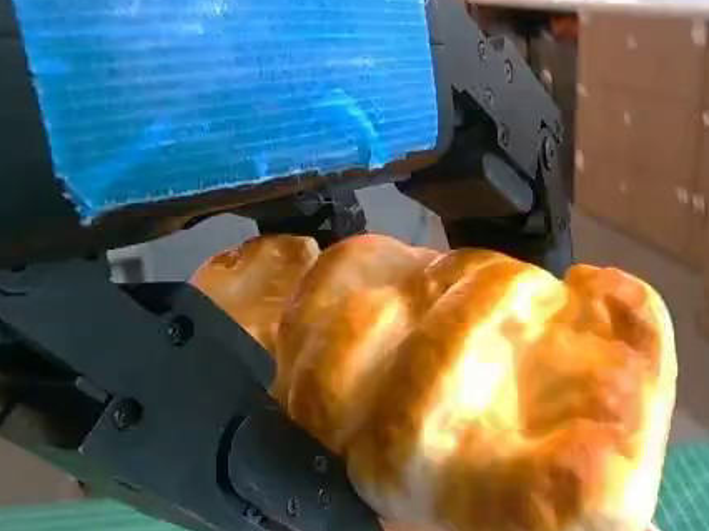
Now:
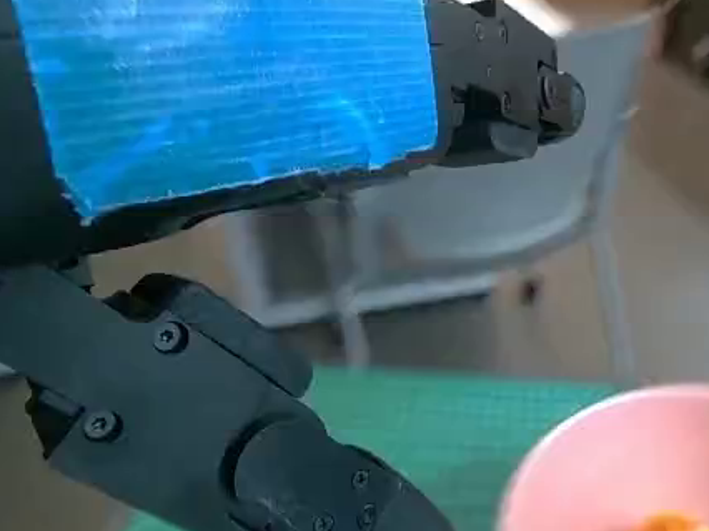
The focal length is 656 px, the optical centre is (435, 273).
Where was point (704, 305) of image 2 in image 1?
hidden
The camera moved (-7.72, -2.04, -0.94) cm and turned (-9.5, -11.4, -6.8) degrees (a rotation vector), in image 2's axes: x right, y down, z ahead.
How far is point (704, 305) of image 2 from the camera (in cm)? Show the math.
Match in image 1: hidden, so can't triangulate
Depth by eye ~ 157.9 cm
